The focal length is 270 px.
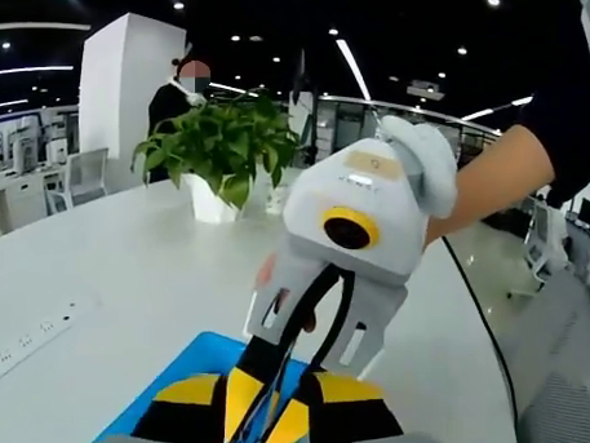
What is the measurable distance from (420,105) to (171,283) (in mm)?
6122

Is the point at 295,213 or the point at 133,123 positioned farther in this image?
the point at 133,123

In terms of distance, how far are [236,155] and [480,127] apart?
613.8cm

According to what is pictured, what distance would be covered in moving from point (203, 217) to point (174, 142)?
21.7 centimetres

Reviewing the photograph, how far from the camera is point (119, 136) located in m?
2.397

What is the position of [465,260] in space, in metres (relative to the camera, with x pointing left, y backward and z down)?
(-2.005, -2.716, 0.385)

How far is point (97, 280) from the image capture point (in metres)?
0.360

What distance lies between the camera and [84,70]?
2313 millimetres

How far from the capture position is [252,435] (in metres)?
0.175

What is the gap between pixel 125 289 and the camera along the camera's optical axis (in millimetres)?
353

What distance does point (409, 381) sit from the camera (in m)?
0.248

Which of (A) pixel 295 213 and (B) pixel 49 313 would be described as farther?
(B) pixel 49 313

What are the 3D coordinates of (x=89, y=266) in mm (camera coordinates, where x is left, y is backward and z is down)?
(379, -396, 75)

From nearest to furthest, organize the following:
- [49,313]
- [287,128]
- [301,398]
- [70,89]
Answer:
[301,398] → [49,313] → [287,128] → [70,89]

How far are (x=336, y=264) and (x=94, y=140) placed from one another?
3.502m

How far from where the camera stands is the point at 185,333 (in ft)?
0.949

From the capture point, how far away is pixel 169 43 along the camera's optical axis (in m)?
2.681

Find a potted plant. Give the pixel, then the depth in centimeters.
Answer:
[214, 150], 55.1 centimeters
